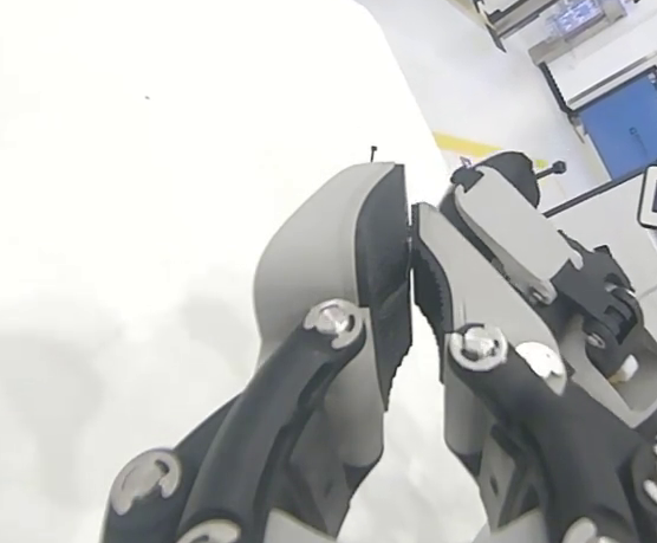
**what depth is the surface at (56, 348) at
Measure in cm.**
26.3

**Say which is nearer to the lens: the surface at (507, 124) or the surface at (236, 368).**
surface at (236, 368)

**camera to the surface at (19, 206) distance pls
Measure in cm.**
27.1

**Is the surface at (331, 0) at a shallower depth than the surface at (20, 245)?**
no

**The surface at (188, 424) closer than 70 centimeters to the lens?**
yes

